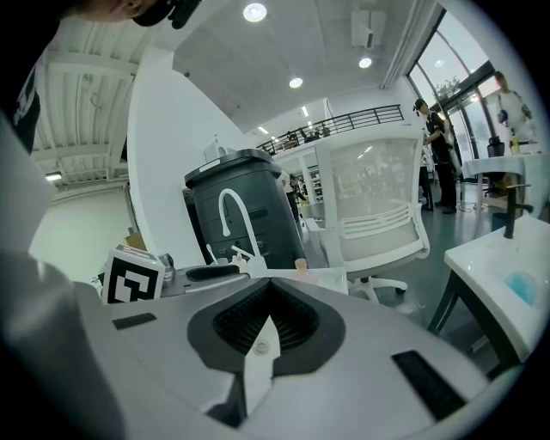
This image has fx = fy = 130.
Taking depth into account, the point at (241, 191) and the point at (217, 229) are 264 millimeters apart.
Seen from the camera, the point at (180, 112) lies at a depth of 1362 millimeters.
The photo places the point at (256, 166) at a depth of 625 millimeters.
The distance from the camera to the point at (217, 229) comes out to 697 millimeters.
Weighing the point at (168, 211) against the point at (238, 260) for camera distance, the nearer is the point at (238, 260).
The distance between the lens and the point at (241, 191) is 634 millimeters.
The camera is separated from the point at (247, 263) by 402 millimeters.
